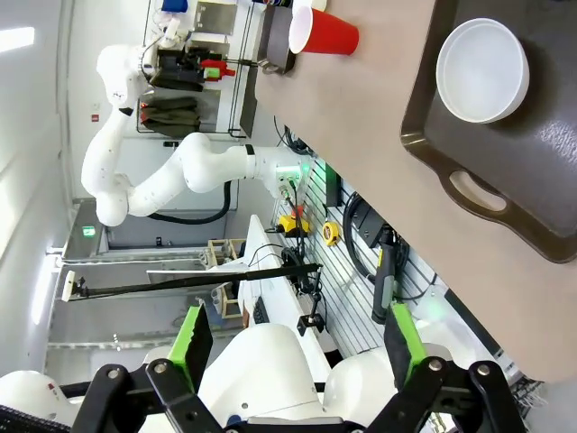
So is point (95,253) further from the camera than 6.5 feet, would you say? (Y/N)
Y.
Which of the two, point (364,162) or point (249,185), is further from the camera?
Point (249,185).
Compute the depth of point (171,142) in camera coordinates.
~13.0 feet.
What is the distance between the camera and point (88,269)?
~10.6 feet.
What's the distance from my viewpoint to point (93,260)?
~10.8 feet.
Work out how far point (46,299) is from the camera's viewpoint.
~8.8 feet.
